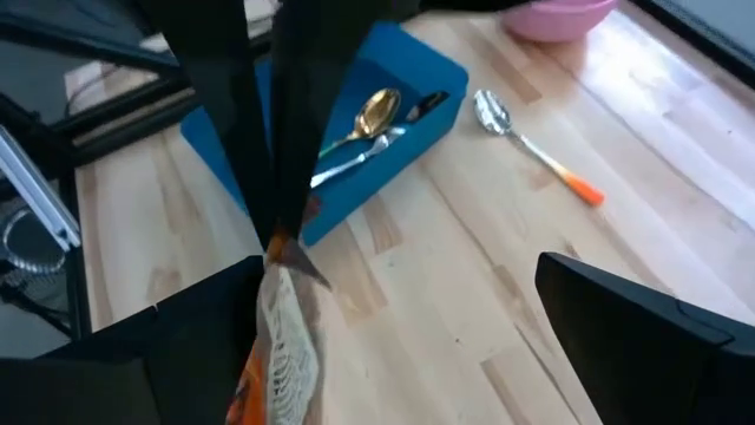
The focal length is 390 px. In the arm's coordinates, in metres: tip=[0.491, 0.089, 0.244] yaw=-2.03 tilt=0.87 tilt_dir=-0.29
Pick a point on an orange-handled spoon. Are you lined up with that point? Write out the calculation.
Orange-handled spoon: pixel (537, 148)
Going straight down, the gripper lands at: (443, 369)
Offset right in the picture ≈ 0.115 m
Offset up in the picture ≈ 0.217 m
Picture right, in the arm's axes = (cos(yaw), sin(yaw)) = (cos(-2.03), sin(-2.03)) = (-0.443, -0.896)
Picture up, in the arm's axes = (-sin(yaw), cos(yaw)) = (0.896, -0.443)
Move = offset right × picture right + offset up × picture up = 0.115 × (-0.443, -0.896) + 0.217 × (0.896, -0.443) = (0.143, -0.199) m
Target = tip + move = (0.491, 0.089) + (0.143, -0.199) = (0.634, -0.110) m
Length of the move = √(0.143² + (-0.199)²) = 0.245 m
Lined up (within 0.02 m)? 0.245 ≥ 0.02, so no
